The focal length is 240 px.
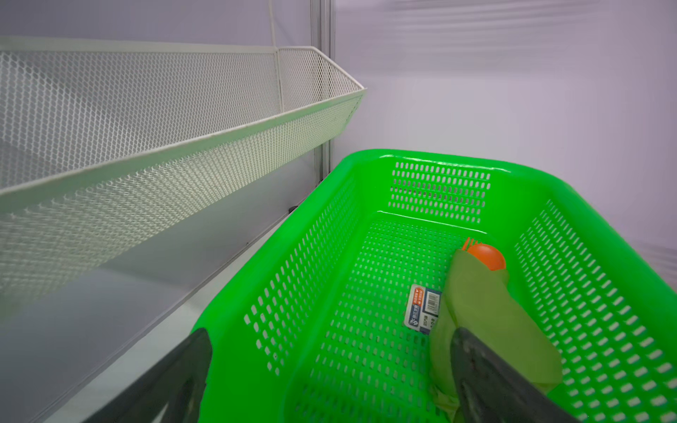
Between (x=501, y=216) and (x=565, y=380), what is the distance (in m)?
0.195

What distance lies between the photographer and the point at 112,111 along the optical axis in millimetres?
189

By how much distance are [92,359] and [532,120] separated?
62.5 centimetres

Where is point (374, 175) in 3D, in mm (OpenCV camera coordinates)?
(67, -50, 378)

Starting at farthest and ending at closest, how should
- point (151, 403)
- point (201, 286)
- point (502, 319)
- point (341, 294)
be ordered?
point (201, 286), point (341, 294), point (502, 319), point (151, 403)

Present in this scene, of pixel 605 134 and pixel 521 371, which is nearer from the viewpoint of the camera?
pixel 521 371

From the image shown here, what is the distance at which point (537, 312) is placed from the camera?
0.227 meters

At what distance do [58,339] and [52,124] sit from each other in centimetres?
17.8

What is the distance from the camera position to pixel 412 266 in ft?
1.001

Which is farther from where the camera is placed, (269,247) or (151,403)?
(269,247)

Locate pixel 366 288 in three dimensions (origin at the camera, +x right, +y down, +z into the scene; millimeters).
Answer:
(39, 87, 276)

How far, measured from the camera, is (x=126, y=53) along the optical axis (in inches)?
7.63

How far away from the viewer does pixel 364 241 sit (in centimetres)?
34.8

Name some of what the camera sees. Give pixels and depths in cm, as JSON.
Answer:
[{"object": "orange spoon bowl", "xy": [485, 256], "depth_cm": 27.9}, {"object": "label sticker", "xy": [423, 306], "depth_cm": 25.5}, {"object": "paper napkin", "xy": [487, 311], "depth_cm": 21.2}]

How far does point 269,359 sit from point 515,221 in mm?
329

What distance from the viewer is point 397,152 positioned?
369 mm

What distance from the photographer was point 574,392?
0.167 metres

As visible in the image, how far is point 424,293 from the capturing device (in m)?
0.267
